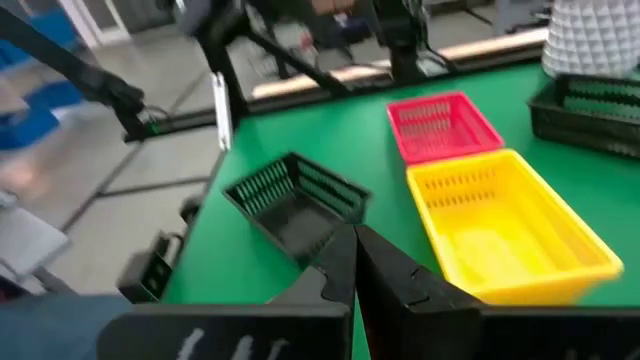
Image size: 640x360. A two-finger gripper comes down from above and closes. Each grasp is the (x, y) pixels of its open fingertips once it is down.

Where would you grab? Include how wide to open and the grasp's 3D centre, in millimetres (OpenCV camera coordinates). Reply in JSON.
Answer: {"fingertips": [[247, 240], [261, 221]], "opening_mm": 28, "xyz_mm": [-77, 55, 368]}

